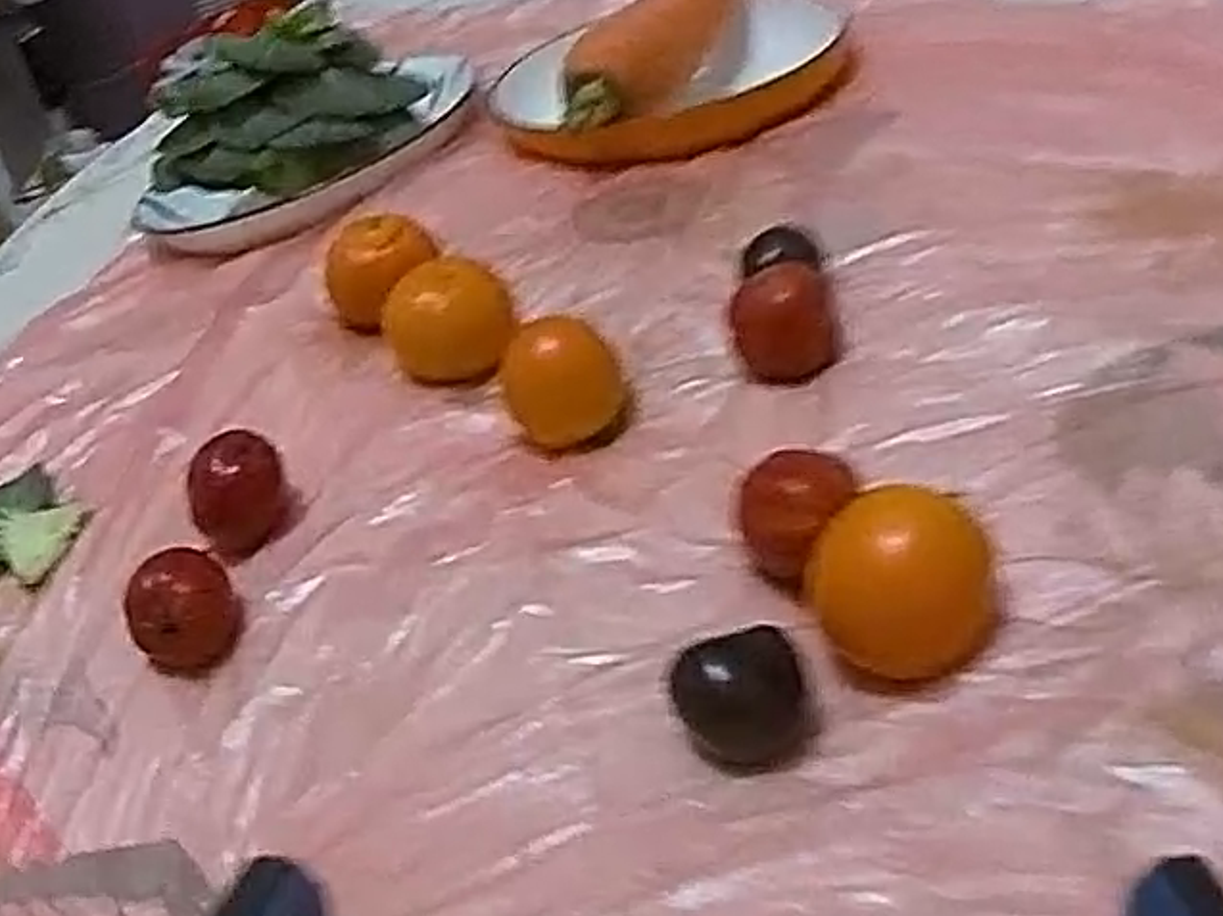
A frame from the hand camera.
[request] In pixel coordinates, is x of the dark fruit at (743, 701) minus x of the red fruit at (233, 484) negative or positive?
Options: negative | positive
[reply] positive
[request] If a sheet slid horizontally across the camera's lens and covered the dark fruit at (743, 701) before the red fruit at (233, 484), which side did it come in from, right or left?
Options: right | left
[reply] right
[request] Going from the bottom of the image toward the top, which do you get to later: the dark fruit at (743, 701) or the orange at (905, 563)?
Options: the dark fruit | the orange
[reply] the orange
